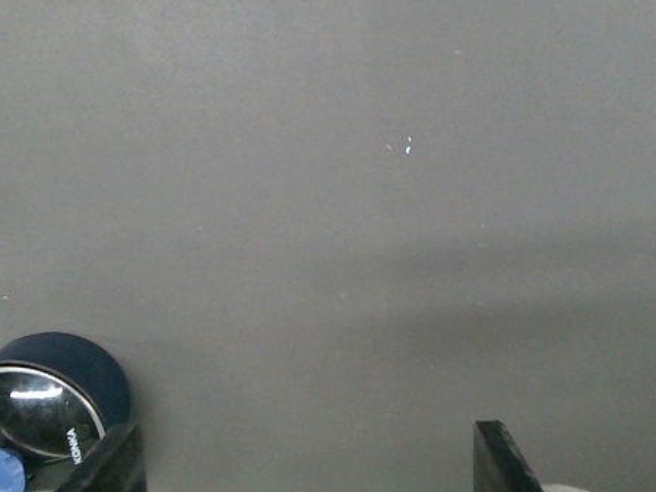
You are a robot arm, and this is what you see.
> Where in the image can you see the dark blue container?
[29, 415]
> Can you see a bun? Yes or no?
No
> From the spot at pixel [605, 448], how far is the spot at pixel [86, 378] in millimeters? Just the number.
579
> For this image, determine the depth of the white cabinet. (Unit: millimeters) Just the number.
No white cabinet in this image
